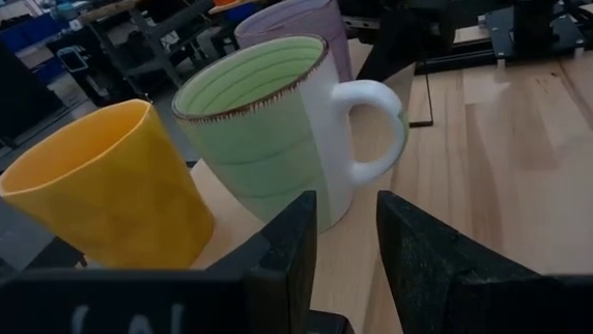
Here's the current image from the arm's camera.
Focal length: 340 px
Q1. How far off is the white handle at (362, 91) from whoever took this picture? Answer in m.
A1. Roughly 0.162 meters

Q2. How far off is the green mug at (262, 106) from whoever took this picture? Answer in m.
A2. Roughly 0.142 meters

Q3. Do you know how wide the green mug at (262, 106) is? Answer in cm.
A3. Roughly 10.8 centimeters

